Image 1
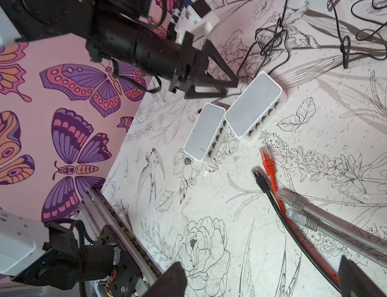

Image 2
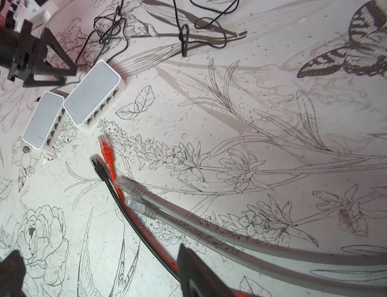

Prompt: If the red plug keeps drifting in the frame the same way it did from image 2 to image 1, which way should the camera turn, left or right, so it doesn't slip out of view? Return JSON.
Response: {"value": "right"}

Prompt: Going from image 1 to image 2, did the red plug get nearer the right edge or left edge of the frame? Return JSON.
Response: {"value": "left edge"}

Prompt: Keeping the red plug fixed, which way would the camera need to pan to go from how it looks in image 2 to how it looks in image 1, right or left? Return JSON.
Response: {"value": "left"}

